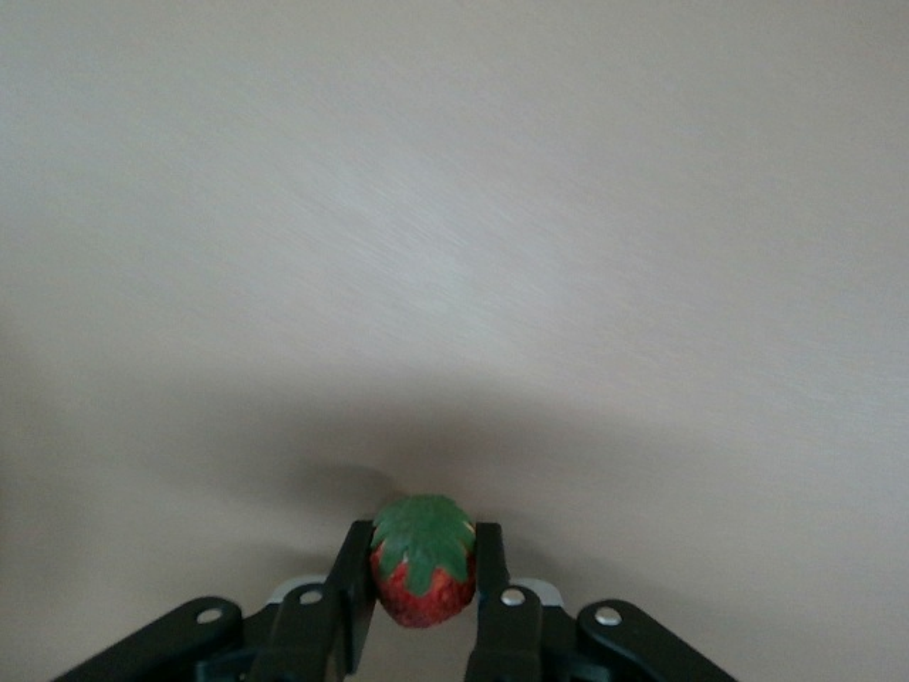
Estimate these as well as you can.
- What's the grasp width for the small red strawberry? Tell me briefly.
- Something like 0.025 m.
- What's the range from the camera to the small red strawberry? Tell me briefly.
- Depth: 0.130 m.
